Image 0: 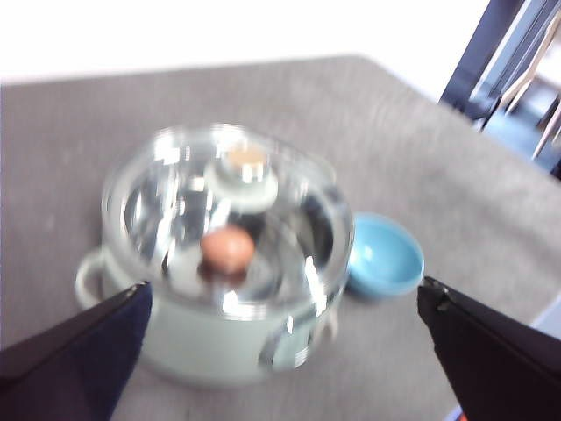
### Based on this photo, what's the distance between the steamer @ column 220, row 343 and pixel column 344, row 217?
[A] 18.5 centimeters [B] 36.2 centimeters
A

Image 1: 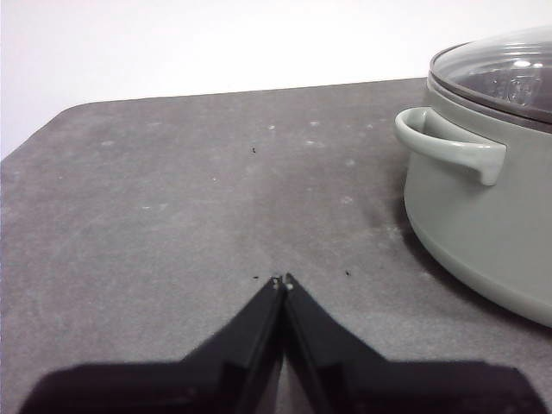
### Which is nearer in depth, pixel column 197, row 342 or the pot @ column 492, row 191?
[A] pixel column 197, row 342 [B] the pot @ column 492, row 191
B

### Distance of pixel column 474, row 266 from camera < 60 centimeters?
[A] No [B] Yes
B

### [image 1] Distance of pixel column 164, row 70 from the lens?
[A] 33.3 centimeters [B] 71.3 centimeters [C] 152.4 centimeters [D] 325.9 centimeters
B

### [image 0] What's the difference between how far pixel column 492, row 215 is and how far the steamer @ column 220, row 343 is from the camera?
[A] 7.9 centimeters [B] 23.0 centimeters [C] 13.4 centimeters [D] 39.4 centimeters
D

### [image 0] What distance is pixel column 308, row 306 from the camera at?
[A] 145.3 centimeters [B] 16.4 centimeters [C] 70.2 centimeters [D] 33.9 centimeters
D

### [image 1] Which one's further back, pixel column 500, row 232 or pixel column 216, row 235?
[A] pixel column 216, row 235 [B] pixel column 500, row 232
A

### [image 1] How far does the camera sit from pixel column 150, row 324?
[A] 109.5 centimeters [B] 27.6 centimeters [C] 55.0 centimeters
B

